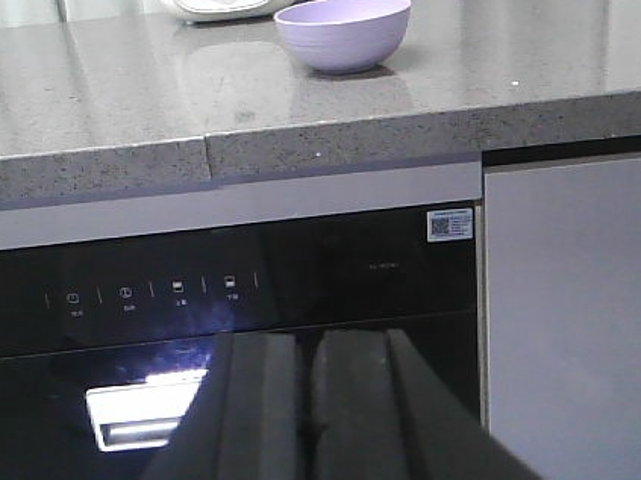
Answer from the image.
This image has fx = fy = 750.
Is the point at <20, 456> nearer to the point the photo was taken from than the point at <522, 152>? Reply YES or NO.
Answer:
NO
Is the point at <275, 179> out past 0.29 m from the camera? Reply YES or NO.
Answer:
YES
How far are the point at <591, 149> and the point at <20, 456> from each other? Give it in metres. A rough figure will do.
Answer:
Just about 0.61 m.
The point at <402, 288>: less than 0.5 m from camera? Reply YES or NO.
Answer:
NO
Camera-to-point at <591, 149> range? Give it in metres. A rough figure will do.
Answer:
It's roughly 0.63 m from the lens.
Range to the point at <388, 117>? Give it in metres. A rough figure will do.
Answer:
Approximately 0.60 m.
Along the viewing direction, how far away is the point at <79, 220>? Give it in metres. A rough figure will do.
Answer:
It's about 0.65 m away.
